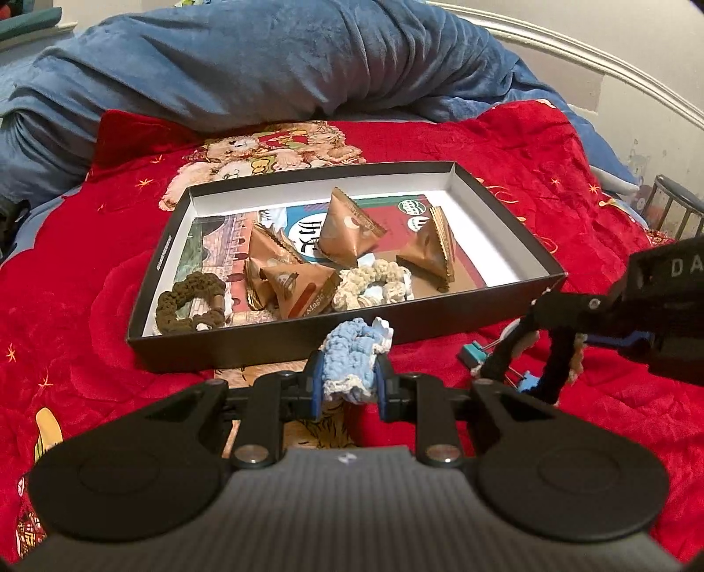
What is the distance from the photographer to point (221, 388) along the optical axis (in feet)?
0.293

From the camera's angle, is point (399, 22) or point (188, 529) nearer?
point (188, 529)

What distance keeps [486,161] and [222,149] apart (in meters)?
0.449

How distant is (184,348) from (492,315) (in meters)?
0.213

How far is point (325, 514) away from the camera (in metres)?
0.044

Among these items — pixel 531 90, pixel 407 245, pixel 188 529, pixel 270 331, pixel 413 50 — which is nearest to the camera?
pixel 188 529

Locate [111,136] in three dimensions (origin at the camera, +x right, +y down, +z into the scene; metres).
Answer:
(-0.418, -0.253, 0.425)

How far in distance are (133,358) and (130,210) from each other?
260 mm

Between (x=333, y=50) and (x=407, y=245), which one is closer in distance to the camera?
(x=407, y=245)

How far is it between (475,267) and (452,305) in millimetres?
87

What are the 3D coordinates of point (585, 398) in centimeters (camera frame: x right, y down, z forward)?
(17.0, 8.5, 17.8)

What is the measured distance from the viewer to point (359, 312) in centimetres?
19.4

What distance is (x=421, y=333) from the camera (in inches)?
8.63

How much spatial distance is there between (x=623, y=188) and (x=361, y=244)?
617mm

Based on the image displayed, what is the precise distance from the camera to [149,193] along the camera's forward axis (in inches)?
15.64

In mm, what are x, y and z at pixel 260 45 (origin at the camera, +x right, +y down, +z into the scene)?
(-153, -406, 448)

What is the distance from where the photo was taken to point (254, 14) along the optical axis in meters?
0.422

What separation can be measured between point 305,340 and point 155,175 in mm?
416

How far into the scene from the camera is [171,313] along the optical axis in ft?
0.708

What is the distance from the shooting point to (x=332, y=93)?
1.887ft

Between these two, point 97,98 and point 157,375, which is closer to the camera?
point 157,375

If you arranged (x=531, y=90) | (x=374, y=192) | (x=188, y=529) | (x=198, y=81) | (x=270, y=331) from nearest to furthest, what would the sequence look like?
(x=188, y=529)
(x=270, y=331)
(x=374, y=192)
(x=198, y=81)
(x=531, y=90)

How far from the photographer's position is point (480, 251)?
0.976ft
